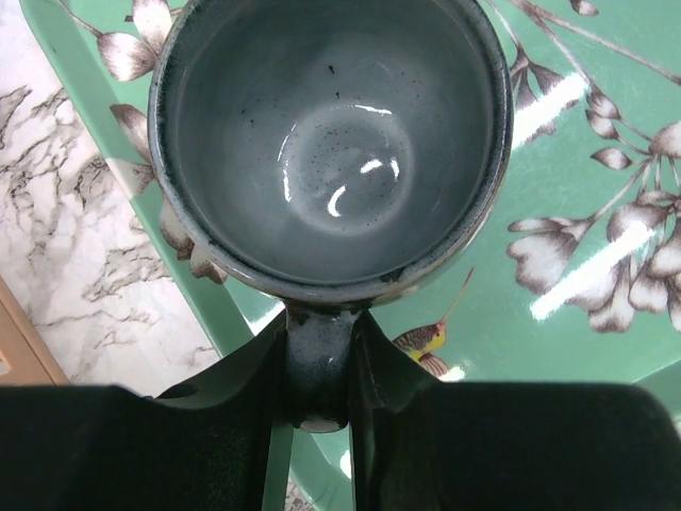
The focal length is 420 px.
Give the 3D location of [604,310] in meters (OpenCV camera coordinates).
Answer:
(0.108, 0.020, 0.172)

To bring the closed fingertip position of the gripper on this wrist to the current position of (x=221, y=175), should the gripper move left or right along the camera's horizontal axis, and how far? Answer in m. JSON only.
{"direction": "left", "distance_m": 0.028}

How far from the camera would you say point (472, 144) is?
0.352 feet

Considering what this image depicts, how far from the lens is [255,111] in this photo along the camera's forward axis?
123 mm

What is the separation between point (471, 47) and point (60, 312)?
0.685 feet

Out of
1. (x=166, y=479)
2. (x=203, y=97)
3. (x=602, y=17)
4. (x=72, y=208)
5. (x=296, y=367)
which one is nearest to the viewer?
(x=166, y=479)

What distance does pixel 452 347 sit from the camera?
0.179 m

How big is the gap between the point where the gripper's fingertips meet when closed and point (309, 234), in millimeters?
35

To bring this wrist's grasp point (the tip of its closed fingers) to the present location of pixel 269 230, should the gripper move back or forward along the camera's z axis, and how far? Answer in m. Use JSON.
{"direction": "back", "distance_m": 0.026}

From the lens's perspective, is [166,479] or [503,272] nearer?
[166,479]

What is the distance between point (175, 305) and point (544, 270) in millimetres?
164

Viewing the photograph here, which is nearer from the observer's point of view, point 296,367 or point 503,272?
point 296,367

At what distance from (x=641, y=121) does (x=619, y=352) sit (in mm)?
94

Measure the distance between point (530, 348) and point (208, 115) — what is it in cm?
15.2

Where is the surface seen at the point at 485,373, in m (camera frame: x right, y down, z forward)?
(0.061, 0.048, 0.178)

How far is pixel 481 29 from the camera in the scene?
0.318ft

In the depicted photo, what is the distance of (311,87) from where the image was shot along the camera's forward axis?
0.126 meters

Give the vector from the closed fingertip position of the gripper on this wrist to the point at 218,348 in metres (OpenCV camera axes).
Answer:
(-0.045, 0.018, 0.024)

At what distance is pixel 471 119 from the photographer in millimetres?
107

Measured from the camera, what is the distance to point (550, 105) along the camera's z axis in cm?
16.7

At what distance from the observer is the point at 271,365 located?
3.49 inches

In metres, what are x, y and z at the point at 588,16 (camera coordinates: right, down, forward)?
(0.097, -0.097, 0.163)

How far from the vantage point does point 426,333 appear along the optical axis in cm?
17.9

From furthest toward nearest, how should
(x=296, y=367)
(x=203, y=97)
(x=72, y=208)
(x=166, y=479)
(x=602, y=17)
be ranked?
1. (x=72, y=208)
2. (x=602, y=17)
3. (x=203, y=97)
4. (x=296, y=367)
5. (x=166, y=479)

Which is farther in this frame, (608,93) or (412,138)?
(608,93)

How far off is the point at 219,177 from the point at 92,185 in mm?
112

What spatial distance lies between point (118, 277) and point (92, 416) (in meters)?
0.184
